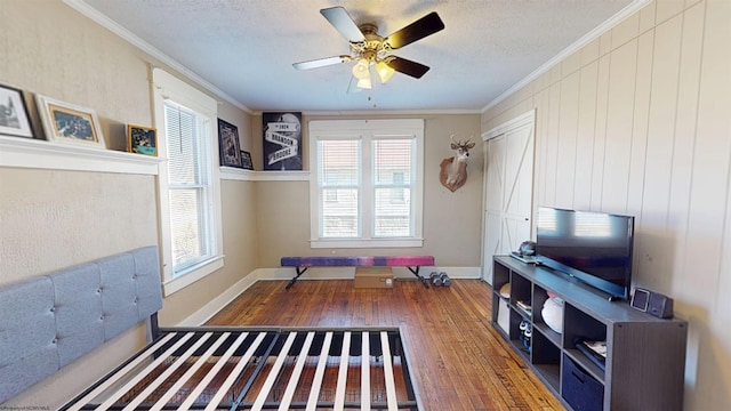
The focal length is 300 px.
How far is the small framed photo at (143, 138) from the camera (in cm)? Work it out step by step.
Opposite edges: (142, 126), (142, 154)
Real size ~ 21.2 cm
Apparent size = 154 - 126 = 28 px
Distance from the camera = focal length * real size / apparent size = 300 * 21.2 / 28 = 227.1 cm
